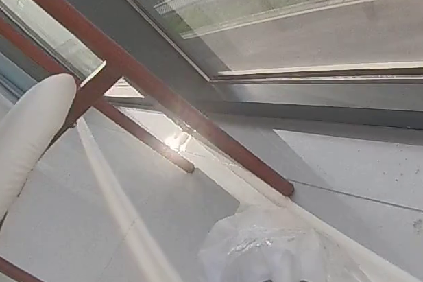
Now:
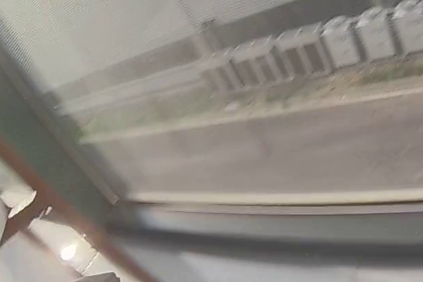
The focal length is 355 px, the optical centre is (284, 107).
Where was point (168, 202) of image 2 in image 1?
[263, 75]
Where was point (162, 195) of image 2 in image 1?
[257, 70]
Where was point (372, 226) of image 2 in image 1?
out of view
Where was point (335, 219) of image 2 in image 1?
out of view
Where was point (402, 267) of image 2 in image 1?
out of view
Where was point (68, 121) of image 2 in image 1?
out of view
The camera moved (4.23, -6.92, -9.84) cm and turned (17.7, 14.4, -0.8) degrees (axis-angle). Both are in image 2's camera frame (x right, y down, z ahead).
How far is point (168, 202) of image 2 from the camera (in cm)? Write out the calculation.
Match in image 1: (263, 75)
Lens distortion: too large to triangulate
Depth ~ 89.5 cm
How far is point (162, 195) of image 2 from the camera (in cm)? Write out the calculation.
Match in image 1: (257, 70)
Lens distortion: too large to triangulate
Depth ~ 89.7 cm
